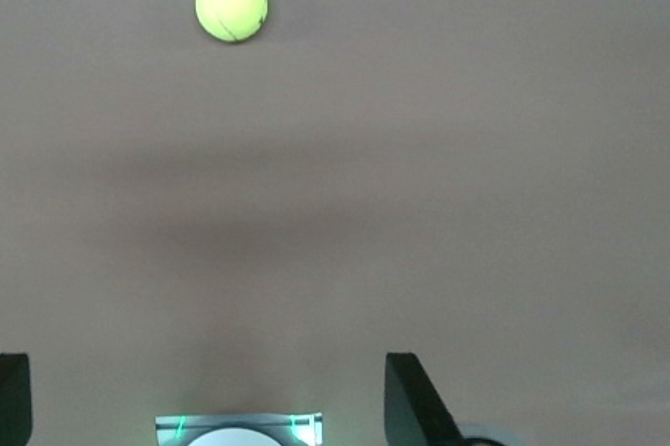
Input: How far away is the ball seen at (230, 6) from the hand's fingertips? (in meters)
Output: 0.407 meters.
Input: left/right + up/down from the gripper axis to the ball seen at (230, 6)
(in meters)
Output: Left: 0.005 meters / up: 0.143 meters.
